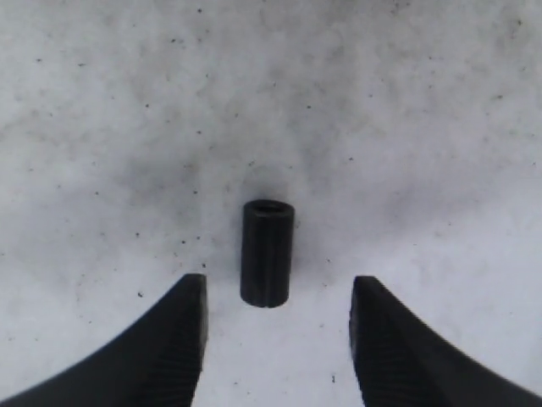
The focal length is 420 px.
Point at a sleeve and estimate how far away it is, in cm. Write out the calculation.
Location: (265, 253)
Opposite edges: (264, 307), (269, 200)
Size in the image = sqrt((269 - 264)^2 + (307 - 200)^2) = 107 px
True size: about 3.8 cm
Distance from the camera = focal length * true size / size in the image = 420 * 3.8 / 107 = 14.9 cm
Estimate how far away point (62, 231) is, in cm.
13.9
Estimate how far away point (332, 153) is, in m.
0.155
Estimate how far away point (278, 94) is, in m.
0.144
